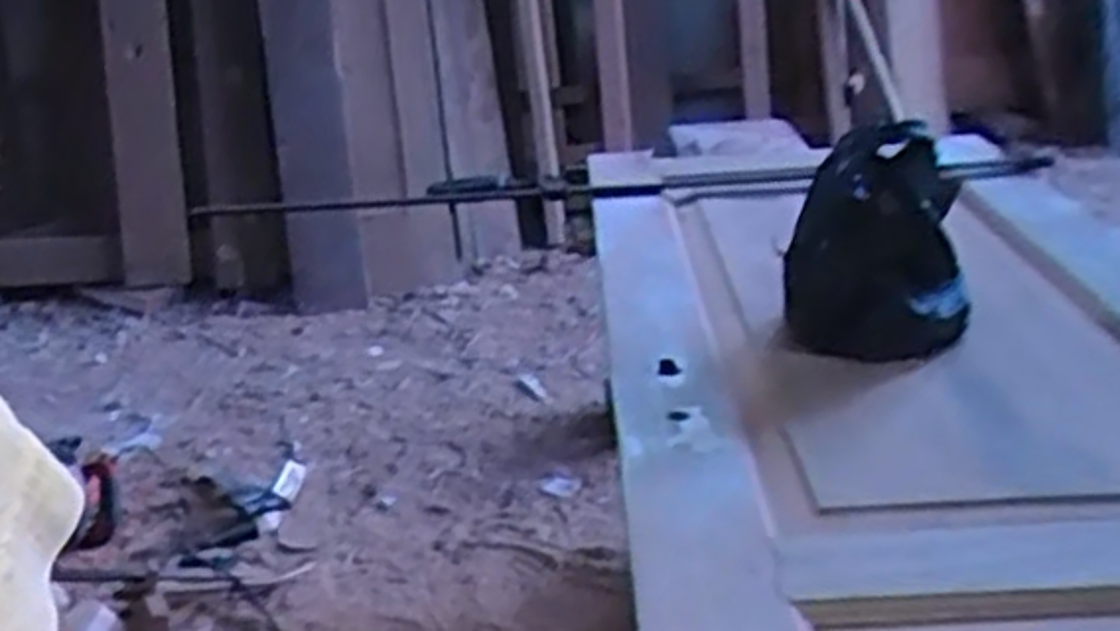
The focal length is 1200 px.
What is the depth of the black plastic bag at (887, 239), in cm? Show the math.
Edge pixels: (876, 124), (876, 361)
Real span ≈ 20.2 cm
Span in the image = 361 - 124 = 237 px
Distance = focal length · real span / span in the image = 1200 · 20.2 / 237 = 102.3 cm
